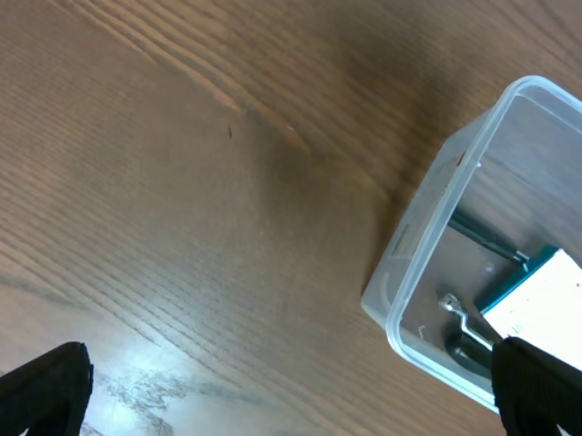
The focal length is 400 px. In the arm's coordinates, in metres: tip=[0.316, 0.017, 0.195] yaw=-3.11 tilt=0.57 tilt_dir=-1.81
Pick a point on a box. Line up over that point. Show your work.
Box: pixel (542, 170)
Spot straight below the gripper: (257, 287)
Offset right in the image ≈ 0.244 m
Offset up in the image ≈ 0.099 m
Image right, in the arm's axes = (cos(yaw), sin(yaw)) = (cos(-3.11), sin(-3.11)) = (-1.000, -0.032)
Image up, in the arm's axes = (-sin(yaw), cos(yaw)) = (0.032, -1.000)
Move = offset right * image right + offset up * image up = 0.244 * (-1.000, -0.032) + 0.099 * (0.032, -1.000) = (-0.241, -0.107) m
Goal = tip + move = (0.316, 0.017) + (-0.241, -0.107) = (0.075, -0.090) m
Length of the move = sqrt((-0.241)^2 + (-0.107)^2) = 0.264 m
Lined up before moving (within 0.02 m)? 0.264 >= 0.02, so no
